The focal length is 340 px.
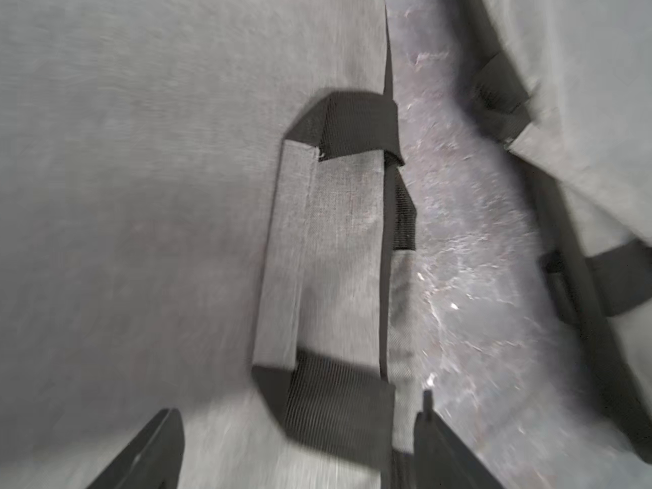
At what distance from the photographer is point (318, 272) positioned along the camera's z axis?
0.161 metres

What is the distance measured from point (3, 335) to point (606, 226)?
0.318 meters

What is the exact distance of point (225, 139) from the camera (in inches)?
6.07

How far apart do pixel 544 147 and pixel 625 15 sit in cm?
16.3

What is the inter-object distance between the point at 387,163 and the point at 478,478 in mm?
143

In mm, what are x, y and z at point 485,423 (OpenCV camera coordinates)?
(98, 104, 223)

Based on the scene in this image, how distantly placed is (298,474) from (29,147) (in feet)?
0.552

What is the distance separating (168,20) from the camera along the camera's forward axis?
15.3 cm

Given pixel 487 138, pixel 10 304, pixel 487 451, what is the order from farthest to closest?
pixel 487 138 → pixel 487 451 → pixel 10 304

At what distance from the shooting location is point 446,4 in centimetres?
27.2

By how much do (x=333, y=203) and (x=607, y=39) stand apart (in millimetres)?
264

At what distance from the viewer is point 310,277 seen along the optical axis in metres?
0.159

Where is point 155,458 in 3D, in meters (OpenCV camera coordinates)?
(-0.042, 0.049, 0.079)

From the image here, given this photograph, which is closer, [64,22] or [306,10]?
[64,22]

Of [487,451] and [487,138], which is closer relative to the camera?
[487,451]

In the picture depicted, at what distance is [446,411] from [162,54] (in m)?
0.240

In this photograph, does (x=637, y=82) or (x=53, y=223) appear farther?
(x=637, y=82)

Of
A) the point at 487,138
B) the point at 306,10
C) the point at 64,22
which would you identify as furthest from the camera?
the point at 487,138

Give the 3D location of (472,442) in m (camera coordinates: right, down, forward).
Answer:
(0.087, 0.112, 0.217)

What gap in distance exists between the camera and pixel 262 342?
0.145 meters

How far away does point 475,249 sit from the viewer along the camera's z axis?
24.2cm

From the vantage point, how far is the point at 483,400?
0.737ft

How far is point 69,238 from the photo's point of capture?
0.126m
